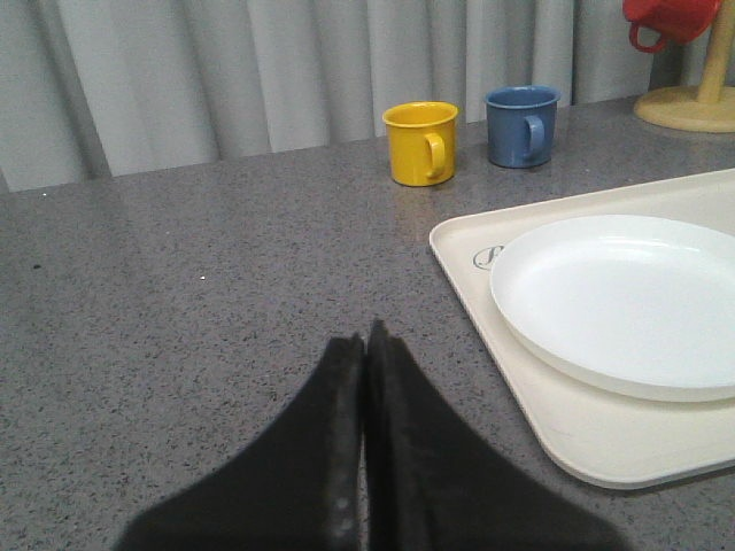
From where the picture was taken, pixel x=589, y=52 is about 750 mm away.
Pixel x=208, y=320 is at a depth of 414 mm.
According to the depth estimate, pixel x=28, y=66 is 639 mm from the camera.
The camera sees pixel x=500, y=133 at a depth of 597 mm.
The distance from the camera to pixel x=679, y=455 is 274 mm.
